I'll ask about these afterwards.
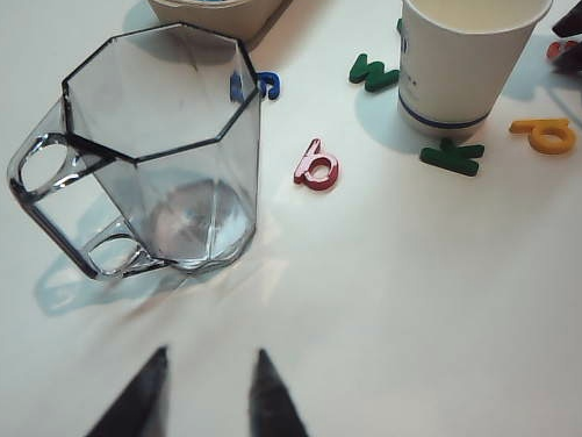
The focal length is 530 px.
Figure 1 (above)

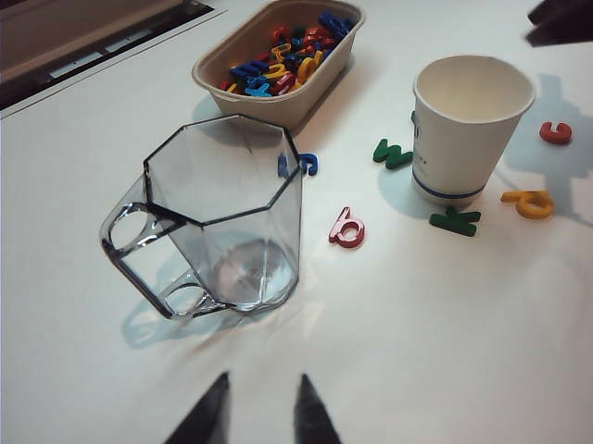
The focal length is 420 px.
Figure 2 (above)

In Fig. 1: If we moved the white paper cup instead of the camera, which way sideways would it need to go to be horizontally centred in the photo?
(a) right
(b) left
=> (b) left
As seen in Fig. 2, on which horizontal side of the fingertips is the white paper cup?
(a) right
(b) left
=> (a) right
